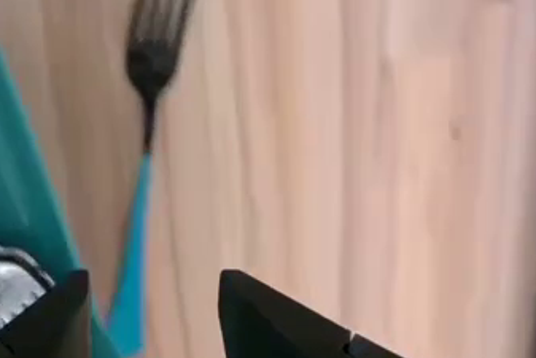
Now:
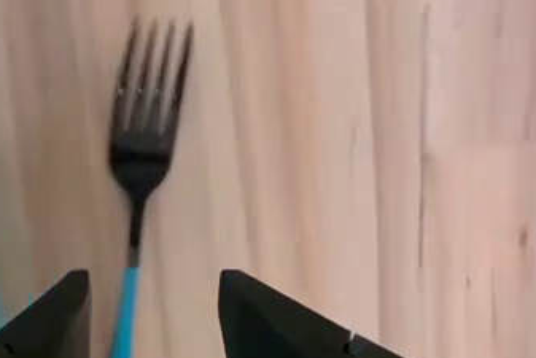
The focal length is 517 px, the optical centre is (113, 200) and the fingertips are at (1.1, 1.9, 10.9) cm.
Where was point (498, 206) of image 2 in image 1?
[439, 105]
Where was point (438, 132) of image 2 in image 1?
[393, 42]
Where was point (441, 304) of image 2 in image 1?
[392, 189]
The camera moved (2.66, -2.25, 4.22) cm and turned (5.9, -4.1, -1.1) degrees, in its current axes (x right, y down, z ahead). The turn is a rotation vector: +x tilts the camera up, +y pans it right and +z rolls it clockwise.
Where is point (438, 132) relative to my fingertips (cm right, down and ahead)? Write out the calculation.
In image 1: (393, 42)
Lens distortion: small
Corrected for the turn = (393, 42) rotated by (-5.9, 4.1, 1.1) degrees = (437, 99)
Disparity in y = 99 − 132 = -33 px
Pixels from centre = 99 − 200 = -101 px
Depth = (focal length × move down − pixels from centre × move ahead) ÷ disparity = (517 × (-2.25) − (-101) × 4.22) ÷ (-33) = (-1163.25 − (-426.22)) ÷ (-33) = -737.03 ÷ (-33) = 22.3 cm
Right of the camera ≈ 14.2 cm
Down from the camera ≈ -3.0 cm
From the fingertips = (right, down, depth) − fingertips = (14.2, -3.0, 22.3) − (1.1, 1.9, 10.9) = (13.1, -4.9, 11.4) cm
Is that point where the fingertips would close? no
